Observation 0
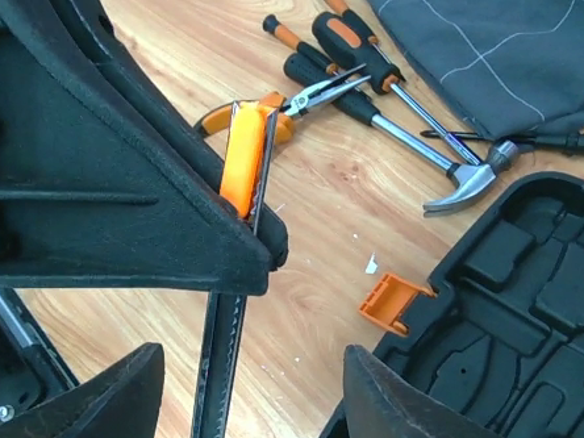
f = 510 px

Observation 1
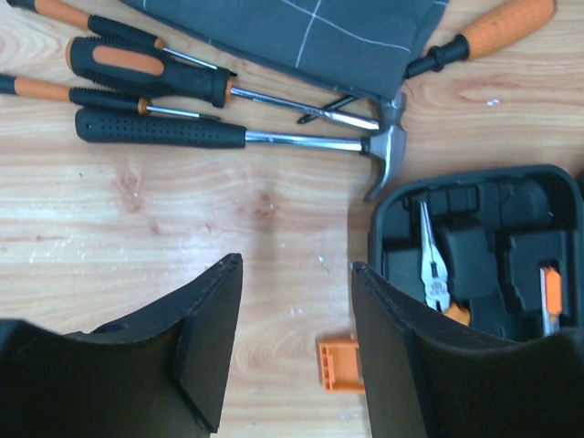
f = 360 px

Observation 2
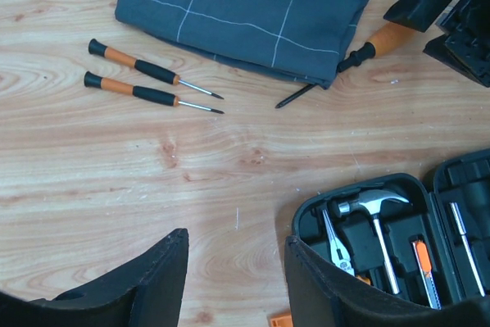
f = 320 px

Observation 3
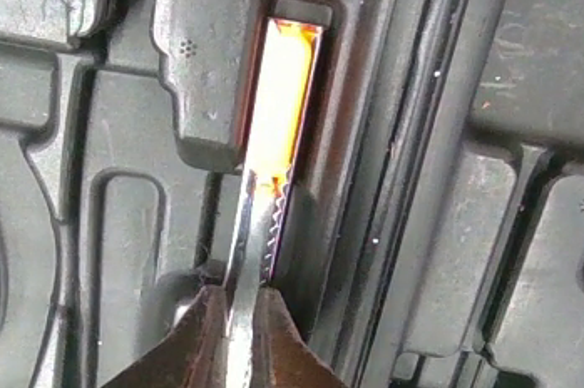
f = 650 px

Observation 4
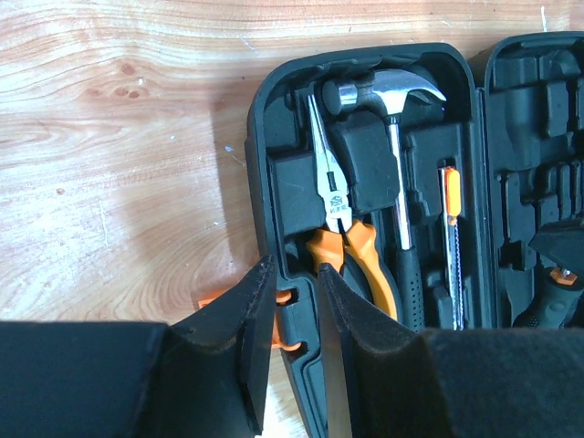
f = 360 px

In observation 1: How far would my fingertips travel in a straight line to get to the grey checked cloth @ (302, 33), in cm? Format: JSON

{"result_cm": 15.0}

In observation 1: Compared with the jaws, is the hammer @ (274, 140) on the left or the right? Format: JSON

{"result": "left"}

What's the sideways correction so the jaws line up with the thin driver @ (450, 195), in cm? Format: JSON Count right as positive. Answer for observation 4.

{"right_cm": 9.3}

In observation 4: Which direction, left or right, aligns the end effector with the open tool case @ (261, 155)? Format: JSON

{"result": "left"}

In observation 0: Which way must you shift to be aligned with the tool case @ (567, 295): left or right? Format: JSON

{"result": "right"}

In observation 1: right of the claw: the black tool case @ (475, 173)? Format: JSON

{"result": true}

